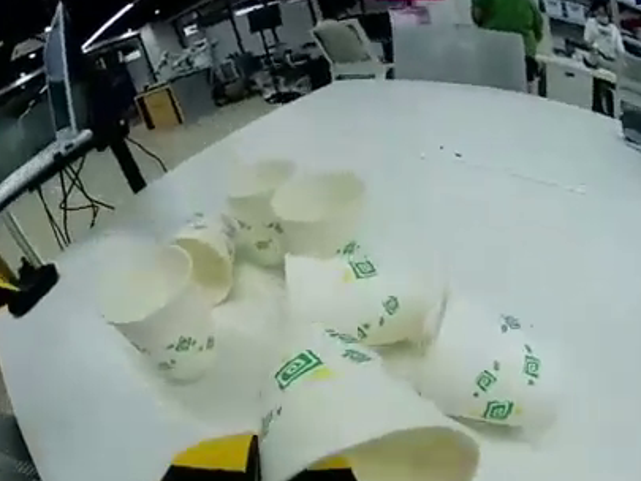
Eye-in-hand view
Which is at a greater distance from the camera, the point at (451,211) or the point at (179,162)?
point at (179,162)
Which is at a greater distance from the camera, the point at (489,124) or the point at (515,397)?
point at (489,124)
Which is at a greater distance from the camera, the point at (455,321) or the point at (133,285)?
point at (133,285)
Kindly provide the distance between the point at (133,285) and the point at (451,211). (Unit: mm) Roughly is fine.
319
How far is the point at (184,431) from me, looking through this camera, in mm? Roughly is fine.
185
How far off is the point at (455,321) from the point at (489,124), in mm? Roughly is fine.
572
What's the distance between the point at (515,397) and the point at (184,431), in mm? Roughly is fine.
206
